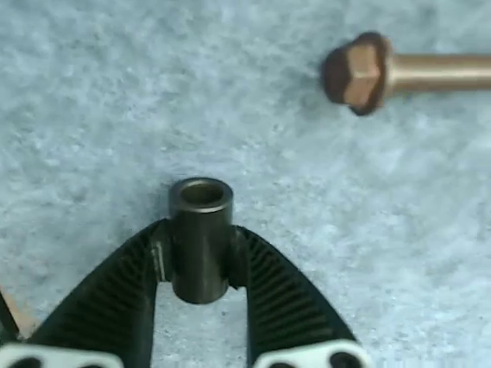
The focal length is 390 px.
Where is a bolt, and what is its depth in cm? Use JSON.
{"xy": [363, 72], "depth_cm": 8.8}
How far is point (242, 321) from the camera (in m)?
0.167
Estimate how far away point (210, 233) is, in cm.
10.8
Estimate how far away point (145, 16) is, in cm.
8.9
